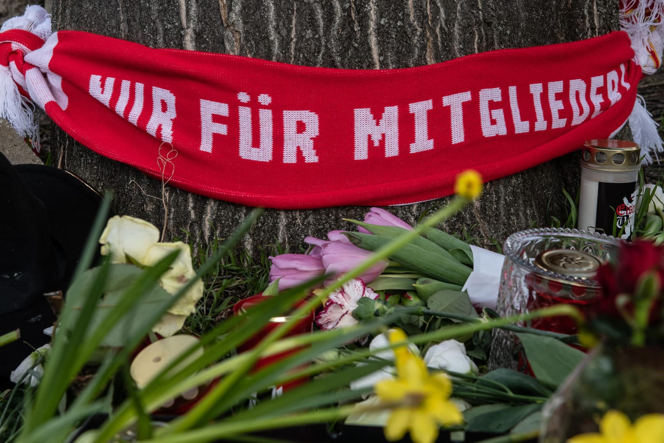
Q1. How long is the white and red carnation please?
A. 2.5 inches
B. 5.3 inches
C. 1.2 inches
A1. A

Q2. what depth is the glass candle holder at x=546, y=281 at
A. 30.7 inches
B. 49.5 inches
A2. A

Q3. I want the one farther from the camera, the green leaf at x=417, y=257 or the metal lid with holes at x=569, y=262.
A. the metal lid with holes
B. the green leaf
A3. B

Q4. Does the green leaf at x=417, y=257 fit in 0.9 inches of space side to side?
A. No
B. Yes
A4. A

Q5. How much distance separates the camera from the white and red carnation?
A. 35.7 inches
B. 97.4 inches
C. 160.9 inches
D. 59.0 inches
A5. A

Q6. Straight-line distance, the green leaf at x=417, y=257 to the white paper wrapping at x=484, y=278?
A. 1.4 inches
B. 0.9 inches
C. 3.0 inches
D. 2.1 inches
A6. C

